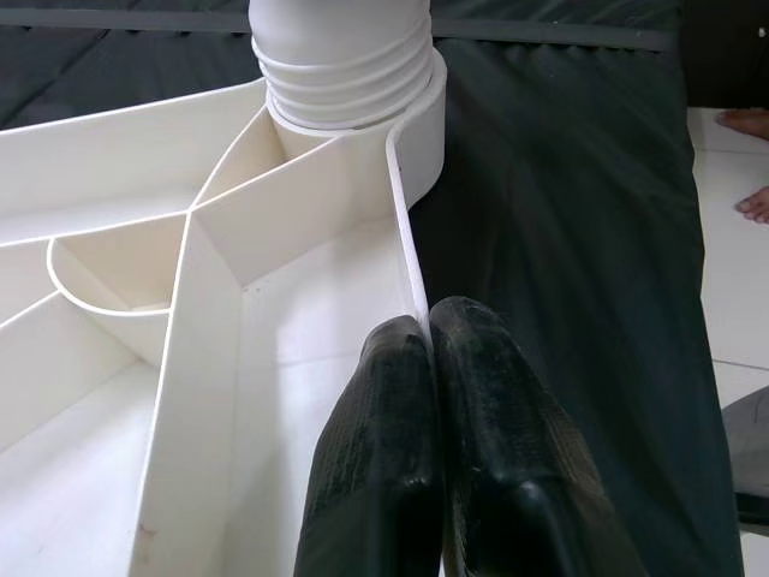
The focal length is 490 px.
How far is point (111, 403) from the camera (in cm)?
17.0
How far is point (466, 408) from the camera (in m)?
0.061
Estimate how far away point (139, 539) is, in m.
0.094
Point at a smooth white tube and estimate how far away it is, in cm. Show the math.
Location: (345, 63)
Edges: (261, 64), (431, 64)
Size in pixels = 431 - 261 = 170 px
Physical size ≈ 5.6 cm
Distance = focal length · physical size / size in pixels = 490 · 5.6 / 170 = 16.1 cm
